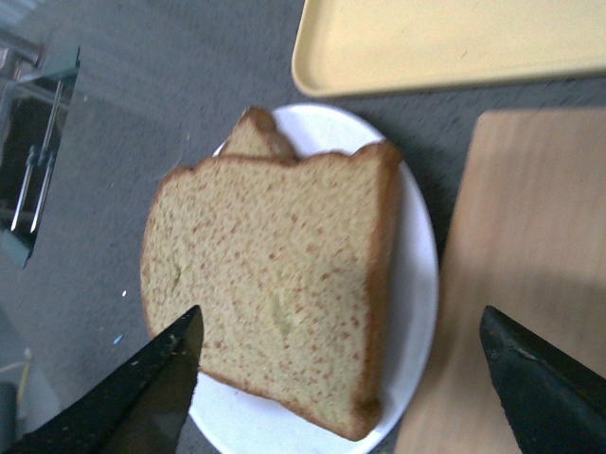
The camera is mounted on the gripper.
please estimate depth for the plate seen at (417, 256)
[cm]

14.9 centimeters

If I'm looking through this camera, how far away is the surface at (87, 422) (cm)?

6.1 centimeters

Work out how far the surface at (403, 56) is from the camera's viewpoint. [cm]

19.7 centimeters

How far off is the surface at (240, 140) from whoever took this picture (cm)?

20.9 centimeters

